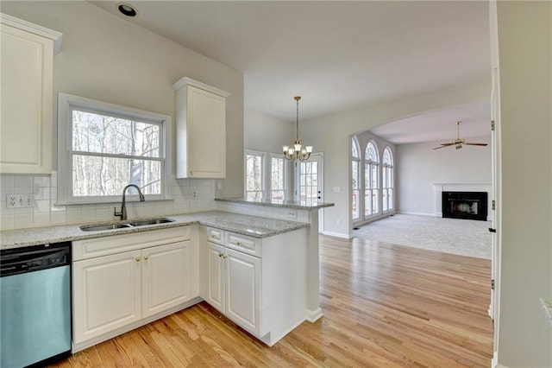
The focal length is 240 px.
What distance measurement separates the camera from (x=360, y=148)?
7.43m

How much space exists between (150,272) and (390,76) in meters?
4.18

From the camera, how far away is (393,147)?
986cm

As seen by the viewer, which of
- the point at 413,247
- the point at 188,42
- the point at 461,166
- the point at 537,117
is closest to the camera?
the point at 537,117

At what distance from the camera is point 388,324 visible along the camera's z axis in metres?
2.25

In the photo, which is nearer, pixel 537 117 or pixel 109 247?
pixel 537 117

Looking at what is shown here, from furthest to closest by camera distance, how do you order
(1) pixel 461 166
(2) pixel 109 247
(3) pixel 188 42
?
1. (1) pixel 461 166
2. (3) pixel 188 42
3. (2) pixel 109 247

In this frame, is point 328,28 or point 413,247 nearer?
point 328,28

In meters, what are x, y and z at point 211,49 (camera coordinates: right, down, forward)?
(-0.83, -1.74, 3.12)

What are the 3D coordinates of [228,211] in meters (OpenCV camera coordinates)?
(-0.63, 0.36, 3.17)

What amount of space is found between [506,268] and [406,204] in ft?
30.6

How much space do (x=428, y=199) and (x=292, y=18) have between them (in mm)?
9224

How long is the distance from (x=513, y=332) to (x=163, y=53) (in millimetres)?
3992

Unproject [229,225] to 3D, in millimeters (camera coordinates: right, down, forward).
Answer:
(-429, 381, 2236)

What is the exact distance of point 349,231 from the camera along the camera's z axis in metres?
5.62

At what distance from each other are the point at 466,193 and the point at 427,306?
799 cm

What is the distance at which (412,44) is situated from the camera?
2.96 m

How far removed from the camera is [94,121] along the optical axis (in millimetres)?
2418

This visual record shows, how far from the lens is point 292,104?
5188mm

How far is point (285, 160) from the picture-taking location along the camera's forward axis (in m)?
6.53

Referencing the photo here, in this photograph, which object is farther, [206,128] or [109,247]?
[206,128]

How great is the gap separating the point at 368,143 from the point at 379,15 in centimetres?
603

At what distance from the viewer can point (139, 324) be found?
7.12ft
